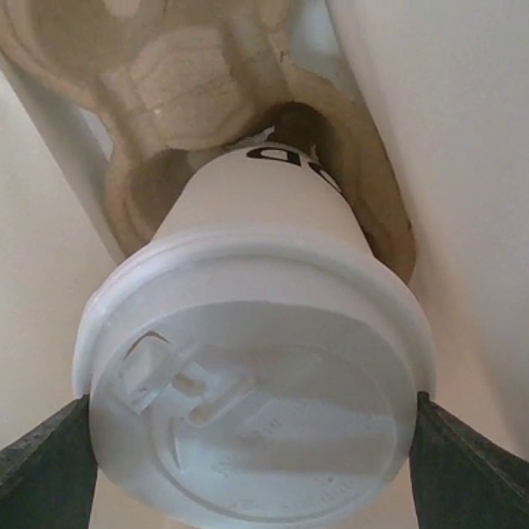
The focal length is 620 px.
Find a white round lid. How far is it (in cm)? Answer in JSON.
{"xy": [253, 353], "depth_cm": 13.5}
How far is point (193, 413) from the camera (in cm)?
14.3
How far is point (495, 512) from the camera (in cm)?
9.4
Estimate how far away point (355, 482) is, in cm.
14.9
